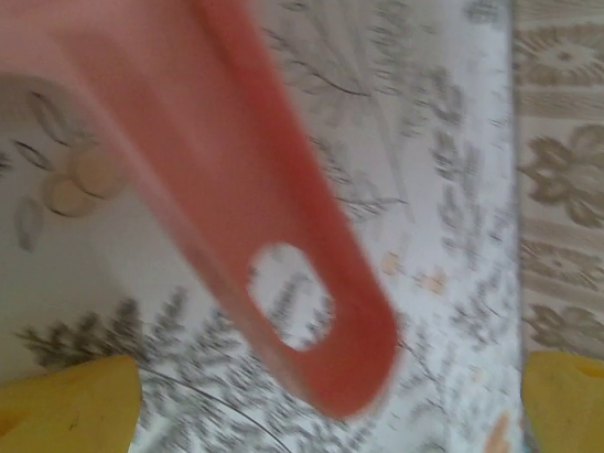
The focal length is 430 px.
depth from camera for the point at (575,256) Close to 26.9 cm.
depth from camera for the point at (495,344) Close to 26.3 cm.
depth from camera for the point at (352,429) Close to 17.5 cm.
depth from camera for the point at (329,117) Close to 12.3 cm.
